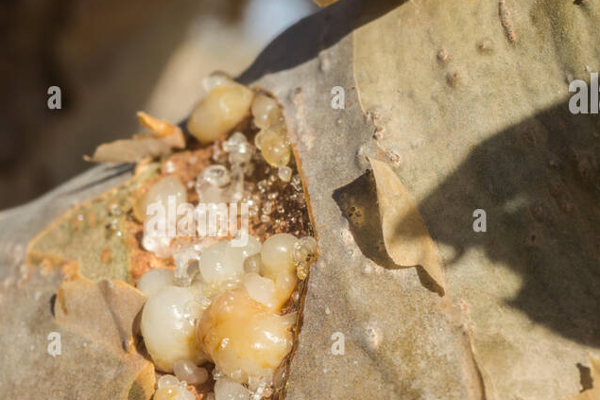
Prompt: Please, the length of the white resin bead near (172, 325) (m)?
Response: 0.010 m

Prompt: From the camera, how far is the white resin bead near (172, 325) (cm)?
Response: 13.3 cm

